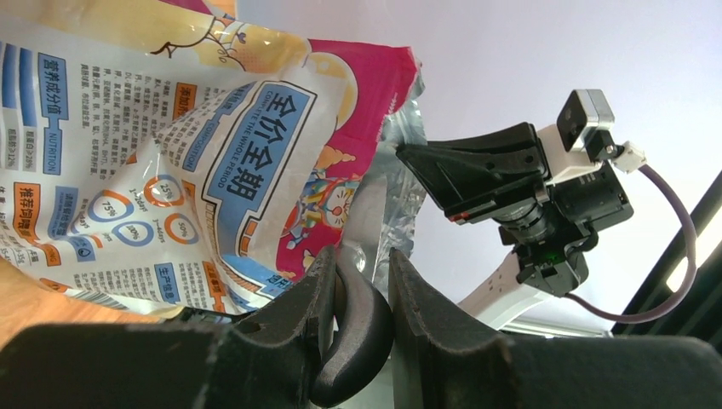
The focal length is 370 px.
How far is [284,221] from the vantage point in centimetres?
20.0

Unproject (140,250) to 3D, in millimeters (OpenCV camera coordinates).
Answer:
(-149, 28, 239)

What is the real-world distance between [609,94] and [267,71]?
2.233 feet

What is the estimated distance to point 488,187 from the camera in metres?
0.327

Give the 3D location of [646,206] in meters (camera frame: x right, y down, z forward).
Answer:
(0.585, -0.002, 0.763)

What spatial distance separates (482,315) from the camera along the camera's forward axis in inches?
3.18

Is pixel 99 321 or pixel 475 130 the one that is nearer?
pixel 99 321

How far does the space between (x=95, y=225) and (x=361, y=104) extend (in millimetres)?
172

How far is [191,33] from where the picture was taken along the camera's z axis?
0.631ft

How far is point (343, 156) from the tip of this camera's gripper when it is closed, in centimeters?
7.2

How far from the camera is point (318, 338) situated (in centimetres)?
8.5

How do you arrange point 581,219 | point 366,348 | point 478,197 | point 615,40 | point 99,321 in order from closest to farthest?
point 366,348 → point 478,197 → point 581,219 → point 99,321 → point 615,40

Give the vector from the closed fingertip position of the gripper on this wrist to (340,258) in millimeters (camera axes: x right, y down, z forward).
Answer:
(-9, 2, -10)

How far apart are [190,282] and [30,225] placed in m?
0.094

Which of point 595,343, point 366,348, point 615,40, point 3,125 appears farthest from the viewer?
point 615,40

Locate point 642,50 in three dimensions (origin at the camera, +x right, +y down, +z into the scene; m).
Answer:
(0.469, -0.268, 0.620)

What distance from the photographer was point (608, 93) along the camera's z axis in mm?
662

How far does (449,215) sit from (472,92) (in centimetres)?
43.2

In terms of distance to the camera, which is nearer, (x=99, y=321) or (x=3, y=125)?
(x=3, y=125)

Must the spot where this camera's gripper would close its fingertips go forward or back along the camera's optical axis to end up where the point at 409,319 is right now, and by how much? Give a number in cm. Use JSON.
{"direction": "back", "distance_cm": 6.3}

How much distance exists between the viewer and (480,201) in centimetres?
33.3

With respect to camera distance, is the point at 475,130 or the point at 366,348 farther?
the point at 475,130

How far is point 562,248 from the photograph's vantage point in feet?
1.284

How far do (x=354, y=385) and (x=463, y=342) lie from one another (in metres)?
0.031

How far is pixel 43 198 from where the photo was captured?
20.5cm

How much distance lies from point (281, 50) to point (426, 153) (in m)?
0.147

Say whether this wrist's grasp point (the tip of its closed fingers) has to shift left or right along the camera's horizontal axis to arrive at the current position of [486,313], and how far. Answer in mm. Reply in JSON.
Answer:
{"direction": "right", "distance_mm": 28}
